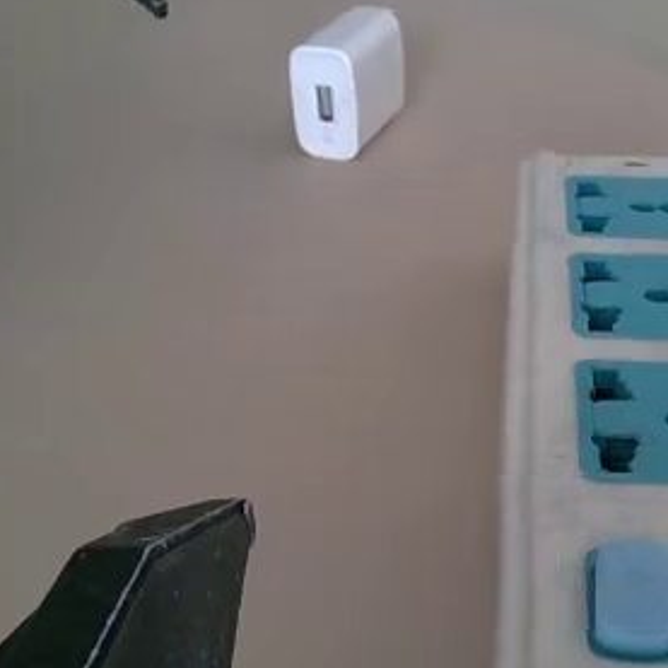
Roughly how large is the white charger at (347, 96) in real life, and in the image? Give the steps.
True size ~ 5.7 cm
Endpoints: (347, 10), (347, 160)
Apparent size = 160 - 10 = 150 px
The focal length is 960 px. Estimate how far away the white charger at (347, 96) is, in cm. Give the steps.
Depth = focal length * true size / apparent size = 960 * 5.7 / 150 = 36.5 cm
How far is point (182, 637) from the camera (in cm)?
7.9
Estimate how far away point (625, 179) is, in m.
0.24
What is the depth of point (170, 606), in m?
0.08
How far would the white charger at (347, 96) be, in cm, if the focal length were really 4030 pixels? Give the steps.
Depth = focal length * true size / apparent size = 4030 * 5.7 / 150 = 153.1 cm
